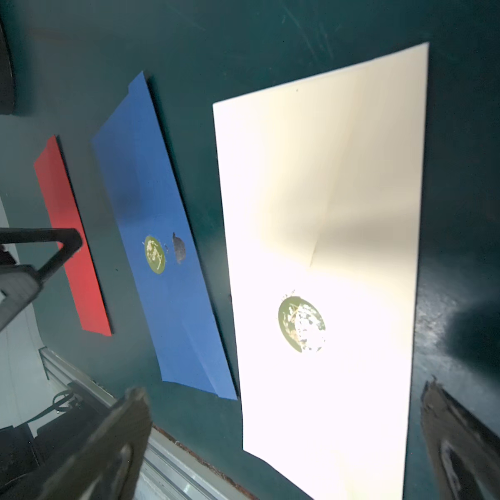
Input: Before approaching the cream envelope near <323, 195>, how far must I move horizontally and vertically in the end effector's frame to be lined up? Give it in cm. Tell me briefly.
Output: Shift 1.9 cm right and 5.0 cm up.
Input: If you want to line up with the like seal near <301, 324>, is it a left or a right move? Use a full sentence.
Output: Horizontally, the like seal near <301, 324> is offset from the gripper to the right.
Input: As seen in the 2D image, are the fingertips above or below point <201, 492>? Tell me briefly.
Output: The fingertips appear above point <201, 492> in the 2D image.
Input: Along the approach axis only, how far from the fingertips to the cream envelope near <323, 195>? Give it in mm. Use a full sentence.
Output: The gripper's remaining advance to be level with the cream envelope near <323, 195> is 62 mm.
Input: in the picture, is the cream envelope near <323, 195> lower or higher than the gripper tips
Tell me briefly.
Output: In the picture, the cream envelope near <323, 195> appears higher than the gripper tips.
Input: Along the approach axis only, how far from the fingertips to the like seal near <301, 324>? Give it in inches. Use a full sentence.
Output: Along where the gripper points, the separation between its tips and the like seal near <301, 324> is 2.2 in.
